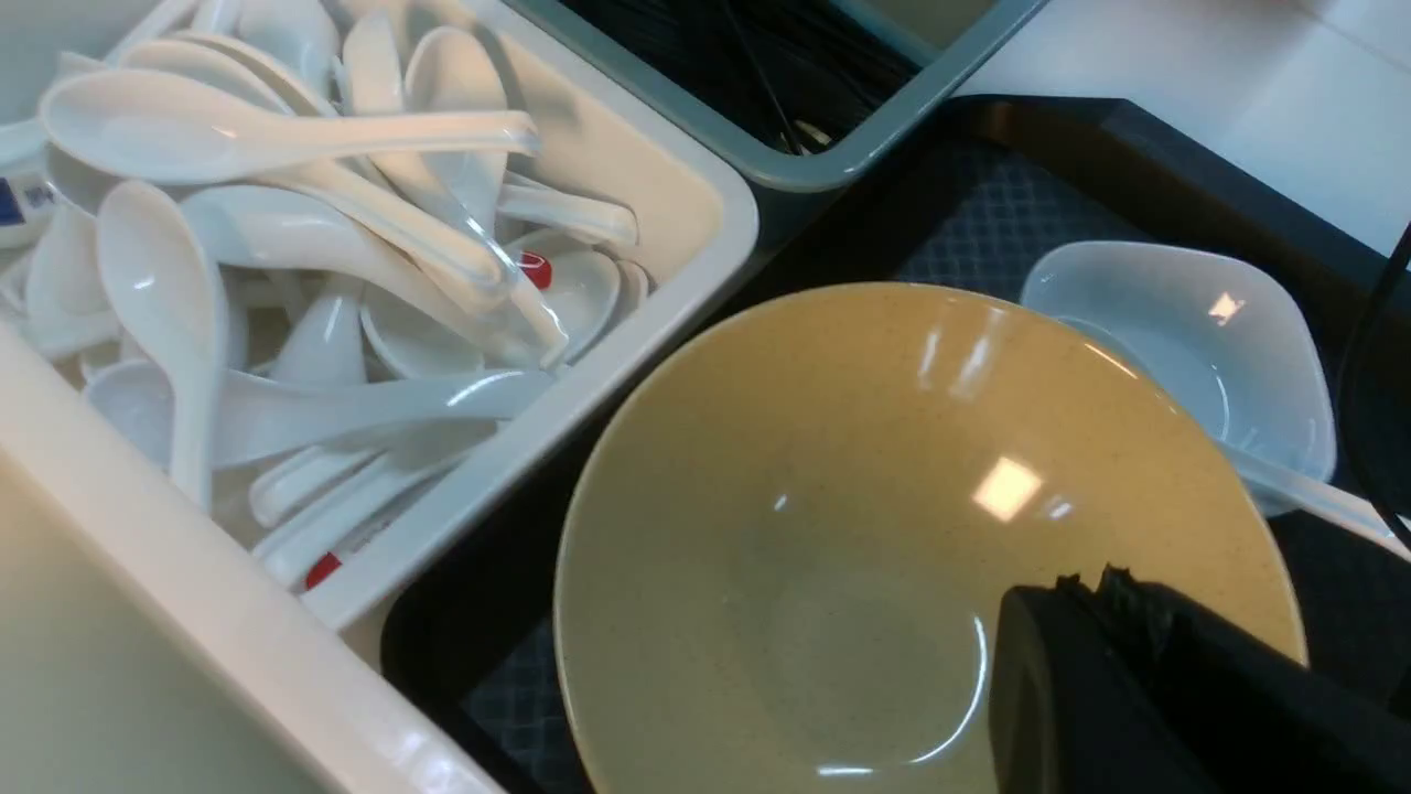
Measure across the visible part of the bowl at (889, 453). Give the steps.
Actual size ~ 22.3 cm
Edge pixels: (563, 541), (1270, 535)
Apparent size = sqrt((1270 - 563)**2 + (541 - 535)**2) = 707 px
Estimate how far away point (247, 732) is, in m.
0.341
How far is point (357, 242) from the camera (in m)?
0.367
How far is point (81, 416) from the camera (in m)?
0.269
